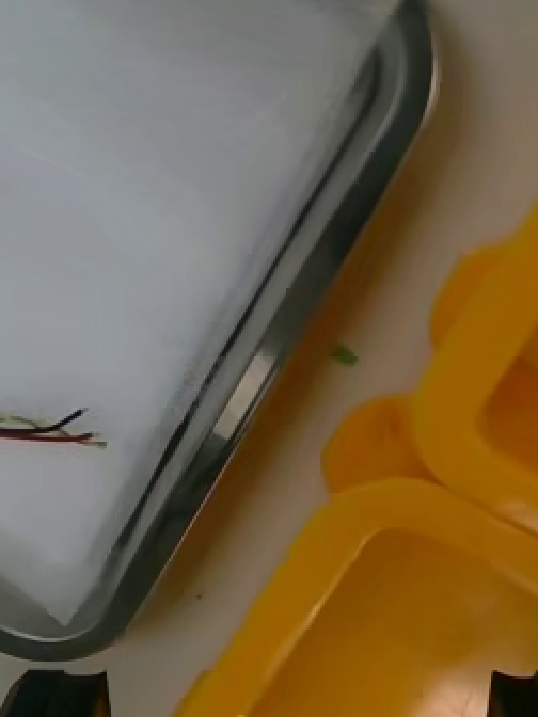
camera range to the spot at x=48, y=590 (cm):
30
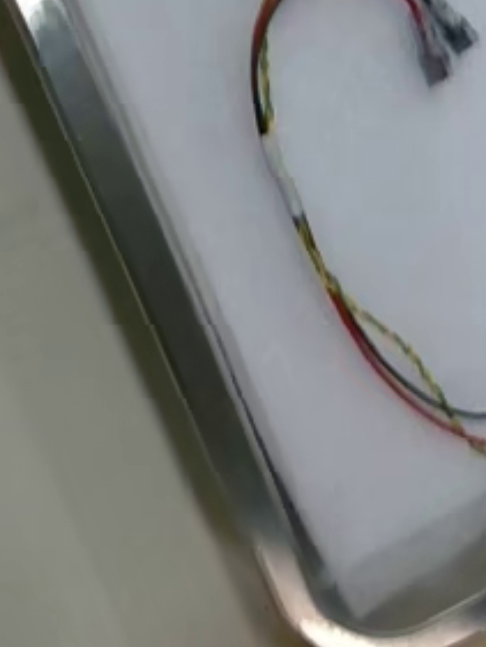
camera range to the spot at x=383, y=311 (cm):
29
